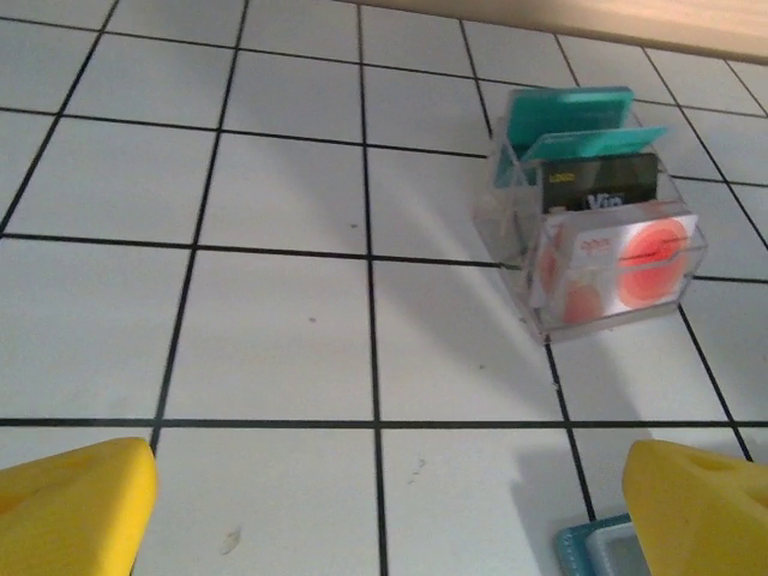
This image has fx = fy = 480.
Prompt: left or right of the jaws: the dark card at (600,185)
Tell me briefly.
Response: right

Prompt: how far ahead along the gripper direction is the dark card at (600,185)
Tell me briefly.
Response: 20.6 cm forward.

